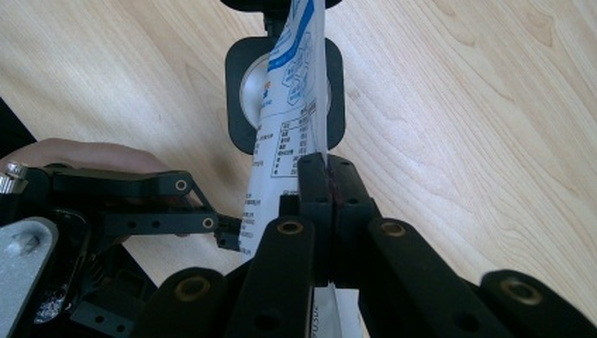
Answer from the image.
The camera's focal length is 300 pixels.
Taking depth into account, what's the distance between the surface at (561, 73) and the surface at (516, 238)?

16.4 cm

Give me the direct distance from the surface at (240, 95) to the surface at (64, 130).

17.9 cm

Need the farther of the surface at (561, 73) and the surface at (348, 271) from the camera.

the surface at (561, 73)

